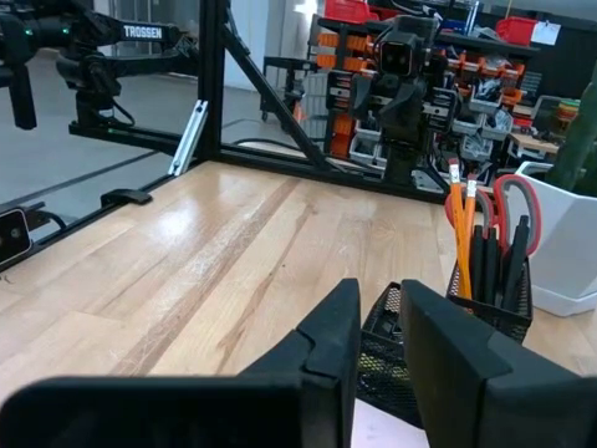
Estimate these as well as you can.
For the spot at (377, 397) versus the spot at (182, 264), the deeper object is the spot at (182, 264).
The direct distance between the spot at (10, 280) and the spot at (199, 368) works out to 21 cm.
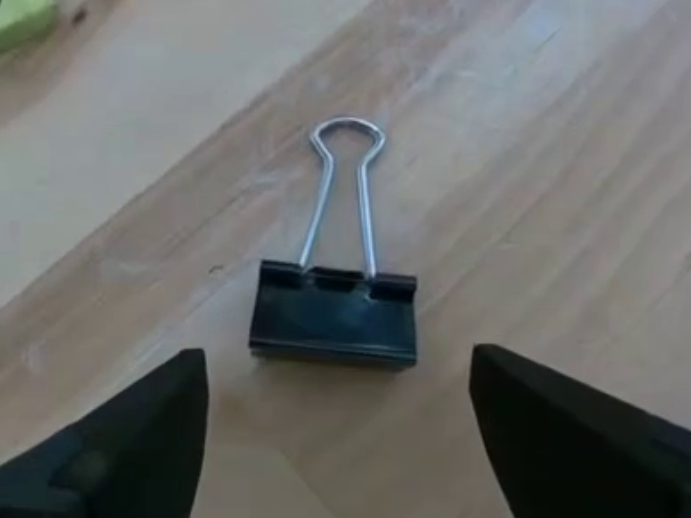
The direct distance between the spot at (328, 129) and the spot at (246, 420) works out to 6 cm.
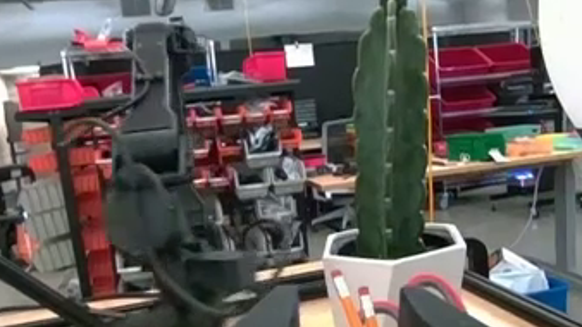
The direct distance between the spot at (426, 167) and the spot at (214, 159) works out to 193 cm.
